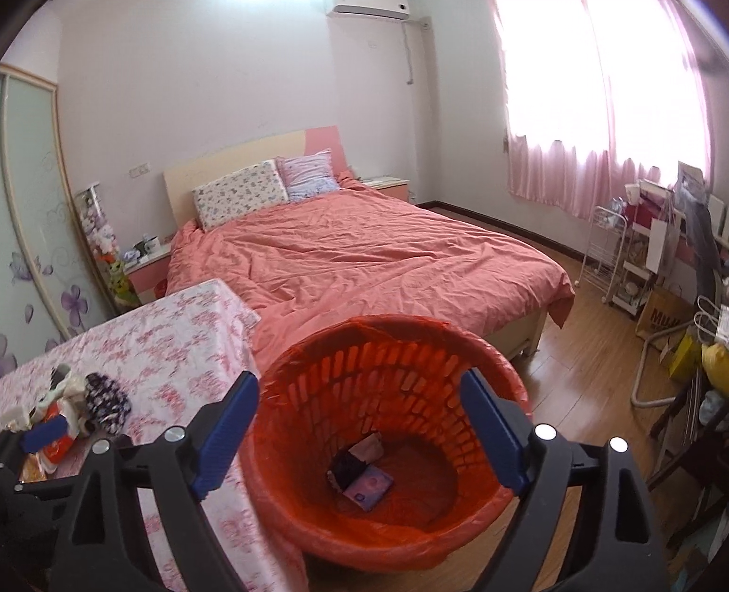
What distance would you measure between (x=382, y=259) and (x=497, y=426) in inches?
40.77

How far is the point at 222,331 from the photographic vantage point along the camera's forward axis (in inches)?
14.95

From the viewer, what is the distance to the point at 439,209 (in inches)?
119.75

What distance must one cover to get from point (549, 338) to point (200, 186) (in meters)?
2.43

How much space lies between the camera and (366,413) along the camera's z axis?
42.7cm

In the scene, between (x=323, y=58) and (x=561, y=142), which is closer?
(x=561, y=142)

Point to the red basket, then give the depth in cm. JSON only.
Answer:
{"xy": [491, 365], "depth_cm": 28.0}

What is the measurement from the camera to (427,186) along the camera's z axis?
3027 mm

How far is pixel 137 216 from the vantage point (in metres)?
1.73

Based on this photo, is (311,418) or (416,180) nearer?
(311,418)

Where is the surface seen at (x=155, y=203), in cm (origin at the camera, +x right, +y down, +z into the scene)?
(-165.8, -74.6, 177.4)

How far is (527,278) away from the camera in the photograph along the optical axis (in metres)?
0.87

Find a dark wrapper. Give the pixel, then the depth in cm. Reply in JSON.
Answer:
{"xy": [345, 466], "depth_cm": 40.0}

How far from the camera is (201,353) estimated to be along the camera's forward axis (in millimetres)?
325

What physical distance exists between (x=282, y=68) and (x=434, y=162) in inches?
73.57

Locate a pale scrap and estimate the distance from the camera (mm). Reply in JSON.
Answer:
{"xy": [367, 447], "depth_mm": 434}

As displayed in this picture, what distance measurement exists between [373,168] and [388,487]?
8.958 feet

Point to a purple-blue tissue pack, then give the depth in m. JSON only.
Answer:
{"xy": [368, 485], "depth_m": 0.382}

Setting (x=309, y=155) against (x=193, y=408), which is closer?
(x=193, y=408)

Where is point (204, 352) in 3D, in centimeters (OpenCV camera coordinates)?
(-20.5, 7.2, 32.6)

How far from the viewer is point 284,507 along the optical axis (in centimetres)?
17.4

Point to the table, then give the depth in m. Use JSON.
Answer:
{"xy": [183, 332], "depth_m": 0.366}
